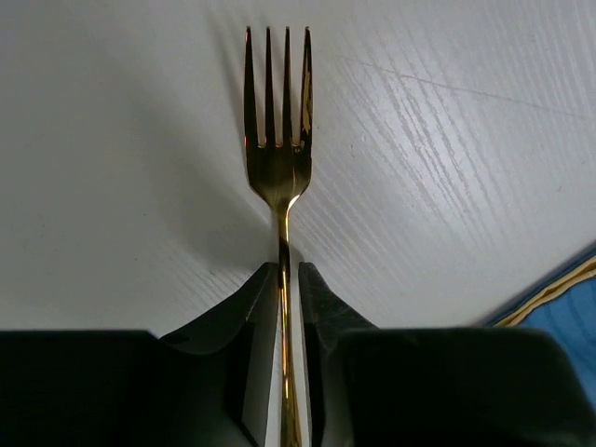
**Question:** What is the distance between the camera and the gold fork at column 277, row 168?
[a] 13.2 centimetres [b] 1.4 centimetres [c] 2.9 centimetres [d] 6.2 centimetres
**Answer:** a

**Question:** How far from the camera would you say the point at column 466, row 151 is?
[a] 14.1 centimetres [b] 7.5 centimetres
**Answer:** a

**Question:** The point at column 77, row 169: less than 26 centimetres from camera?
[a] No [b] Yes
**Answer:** b

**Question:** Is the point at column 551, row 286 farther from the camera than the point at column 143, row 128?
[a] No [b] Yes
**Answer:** b

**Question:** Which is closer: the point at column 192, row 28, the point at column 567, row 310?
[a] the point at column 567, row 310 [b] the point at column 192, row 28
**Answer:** b

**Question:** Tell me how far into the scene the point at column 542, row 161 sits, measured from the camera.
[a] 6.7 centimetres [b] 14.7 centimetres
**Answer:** b

